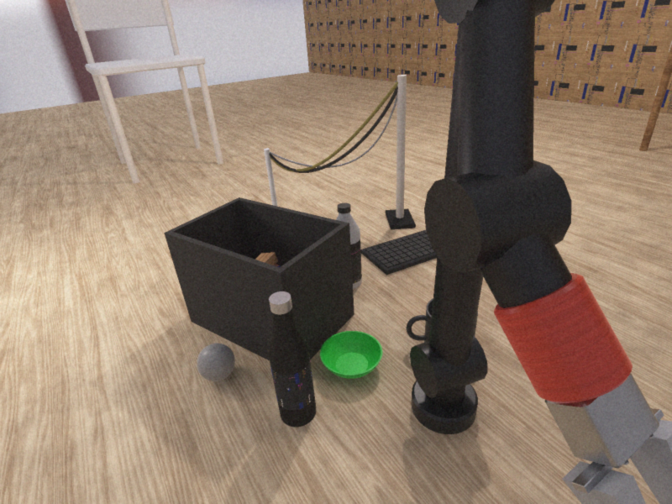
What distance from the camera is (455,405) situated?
24.19 inches

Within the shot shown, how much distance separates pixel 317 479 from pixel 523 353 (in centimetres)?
38.8

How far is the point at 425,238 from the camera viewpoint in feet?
3.688

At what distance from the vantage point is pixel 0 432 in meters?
0.674

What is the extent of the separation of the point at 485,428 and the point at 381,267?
47.4cm

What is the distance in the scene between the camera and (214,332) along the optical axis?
2.807 ft

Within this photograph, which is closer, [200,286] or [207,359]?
[207,359]

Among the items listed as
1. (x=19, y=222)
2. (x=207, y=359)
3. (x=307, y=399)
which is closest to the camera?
(x=307, y=399)

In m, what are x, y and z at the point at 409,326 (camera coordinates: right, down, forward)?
(0.137, 0.138, 0.756)

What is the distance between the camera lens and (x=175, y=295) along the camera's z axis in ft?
3.255

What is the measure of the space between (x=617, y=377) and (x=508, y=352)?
1.611ft

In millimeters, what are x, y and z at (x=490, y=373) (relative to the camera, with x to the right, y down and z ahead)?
(271, 214, 716)

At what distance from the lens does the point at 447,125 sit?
230.8 centimetres

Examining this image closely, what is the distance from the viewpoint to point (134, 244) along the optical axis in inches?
49.04

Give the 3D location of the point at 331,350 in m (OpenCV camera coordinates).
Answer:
(-0.009, 0.186, 0.766)

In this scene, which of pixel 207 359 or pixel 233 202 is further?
pixel 233 202

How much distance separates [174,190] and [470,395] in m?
1.421

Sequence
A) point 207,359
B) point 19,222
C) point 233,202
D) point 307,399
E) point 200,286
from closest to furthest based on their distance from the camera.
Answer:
point 307,399, point 207,359, point 200,286, point 233,202, point 19,222

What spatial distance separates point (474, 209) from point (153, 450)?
1.994ft

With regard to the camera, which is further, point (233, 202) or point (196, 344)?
point (233, 202)

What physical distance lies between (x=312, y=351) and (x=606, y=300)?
0.638m

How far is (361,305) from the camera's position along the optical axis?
2.985ft

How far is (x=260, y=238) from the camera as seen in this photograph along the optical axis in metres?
0.932
